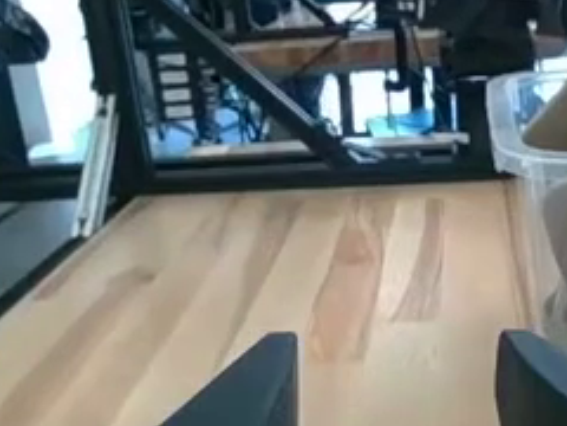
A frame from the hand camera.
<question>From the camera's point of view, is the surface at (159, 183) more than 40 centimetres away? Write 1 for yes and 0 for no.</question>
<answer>1</answer>
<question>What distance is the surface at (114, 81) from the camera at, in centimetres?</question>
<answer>Roughly 77 centimetres.</answer>
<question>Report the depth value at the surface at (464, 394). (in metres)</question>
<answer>It's about 0.41 metres away.</answer>
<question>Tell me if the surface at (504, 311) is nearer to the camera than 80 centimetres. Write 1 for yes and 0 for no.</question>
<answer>1</answer>
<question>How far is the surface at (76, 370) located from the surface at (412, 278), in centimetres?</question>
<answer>approx 24 centimetres</answer>
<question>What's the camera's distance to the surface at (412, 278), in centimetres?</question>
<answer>It's roughly 55 centimetres from the lens.</answer>
